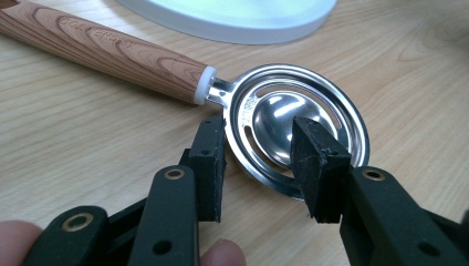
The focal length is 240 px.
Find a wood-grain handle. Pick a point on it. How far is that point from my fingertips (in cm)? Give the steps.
Where the fingertips would meet: at (256, 146), depth ~ 11.2 cm
Wood-grain handle: at (105, 55), depth ~ 10.5 cm
Ahead = object depth - fingertip depth = 10.5 - 11.2 = -0.7 cm
Right of the fingertips ~ -6.7 cm
Down from the fingertips ~ -4.0 cm
Straight-line distance = sqrt(ahead**2 + right**2 + down**2) = sqrt((-0.7)**2 + (-6.7)**2 + (-4.0)**2) = 7.8 cm
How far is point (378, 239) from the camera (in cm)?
5.1
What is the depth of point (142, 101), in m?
0.116
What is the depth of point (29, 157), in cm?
9.2
